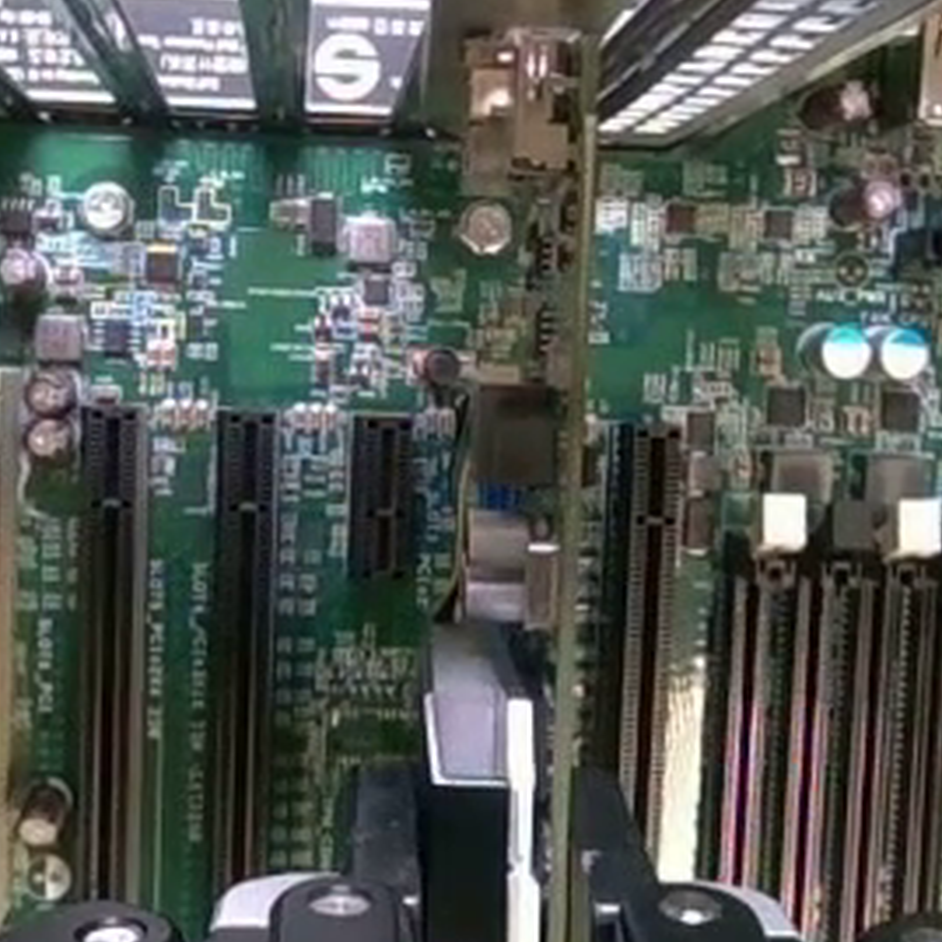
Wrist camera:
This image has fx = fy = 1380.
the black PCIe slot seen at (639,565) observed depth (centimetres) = 21.5
